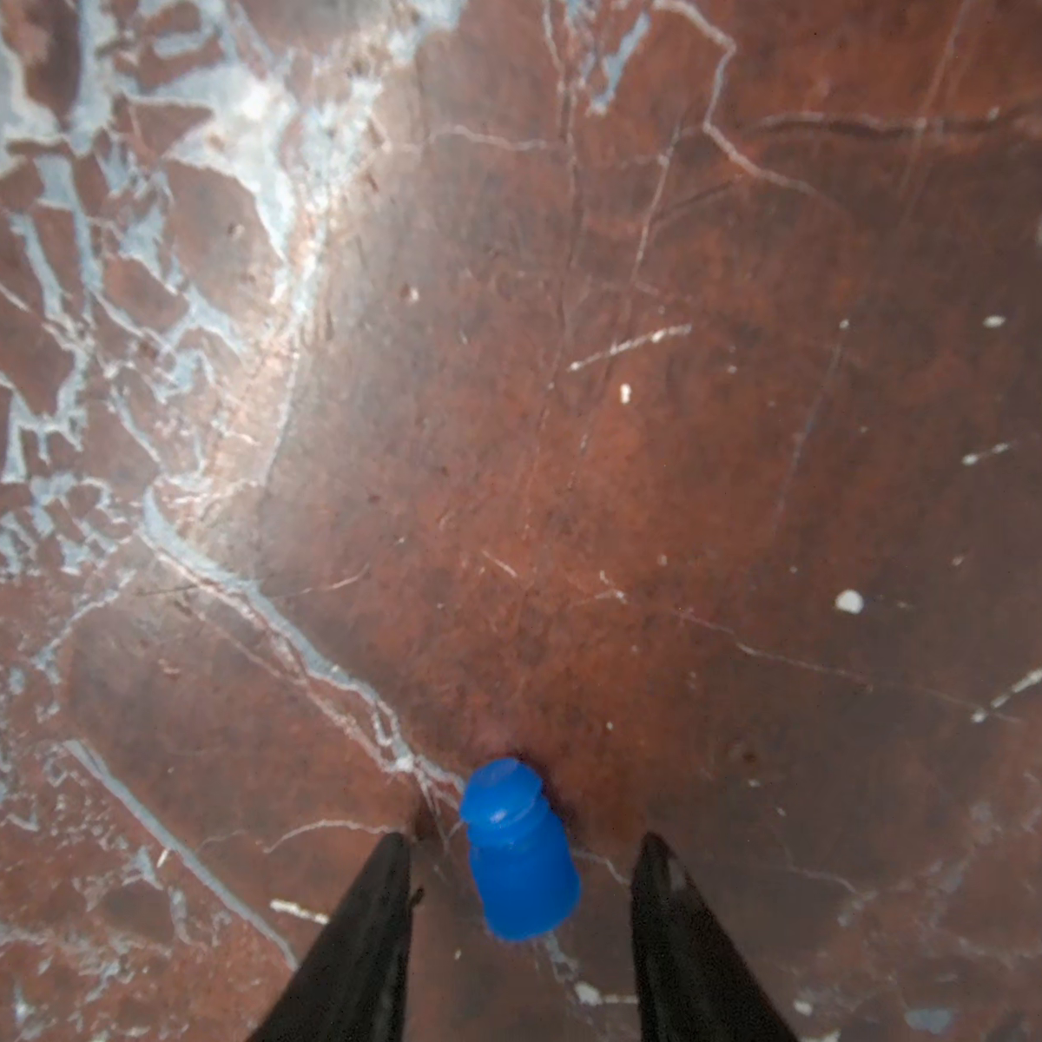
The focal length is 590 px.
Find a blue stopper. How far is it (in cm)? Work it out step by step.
Location: (521, 862)
Edge pixels: (469, 863), (564, 833)
Apparent size = sqrt((564 - 469)^2 + (863 - 833)^2) = 100 px
Physical size: about 1.5 cm
Distance from the camera = focal length * physical size / apparent size = 590 * 1.5 / 100 = 8.8 cm
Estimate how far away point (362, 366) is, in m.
0.089
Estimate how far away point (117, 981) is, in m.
0.107
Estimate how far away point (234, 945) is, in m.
0.106
